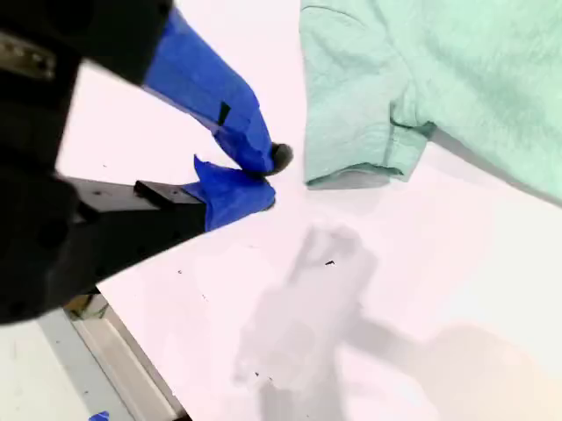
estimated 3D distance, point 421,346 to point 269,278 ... 8.1 cm
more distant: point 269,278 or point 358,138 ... Point 269,278
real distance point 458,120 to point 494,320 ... 8.2 cm
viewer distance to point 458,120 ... 13.6 cm
